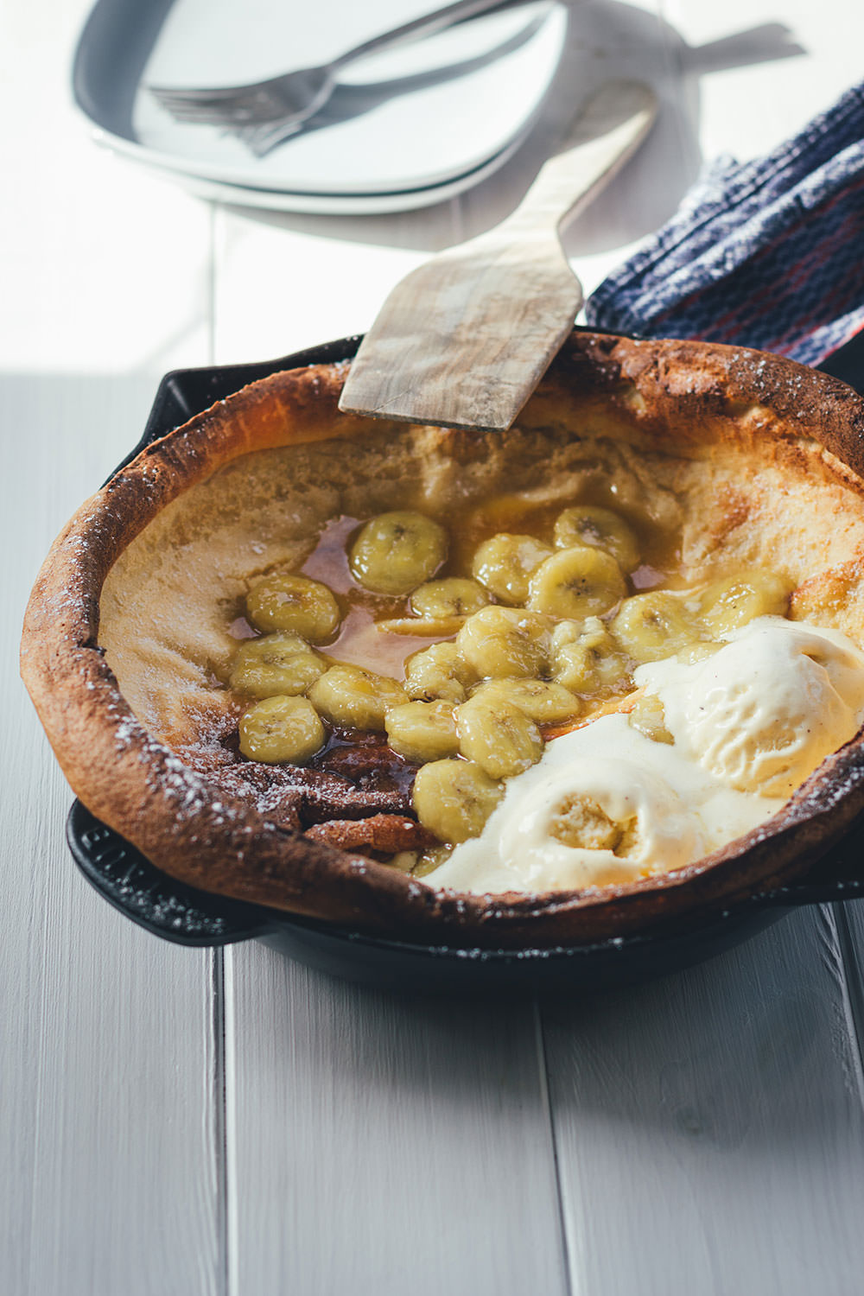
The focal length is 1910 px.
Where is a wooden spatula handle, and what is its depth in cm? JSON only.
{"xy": [588, 155], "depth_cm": 95.7}
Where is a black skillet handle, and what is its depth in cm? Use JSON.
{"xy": [157, 889], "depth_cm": 61.8}
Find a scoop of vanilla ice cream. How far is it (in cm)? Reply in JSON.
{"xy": [600, 824], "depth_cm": 64.1}
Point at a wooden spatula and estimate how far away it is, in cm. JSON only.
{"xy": [495, 292], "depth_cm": 78.7}
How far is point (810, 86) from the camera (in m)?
1.04
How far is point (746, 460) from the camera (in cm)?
75.4
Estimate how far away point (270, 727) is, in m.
0.69
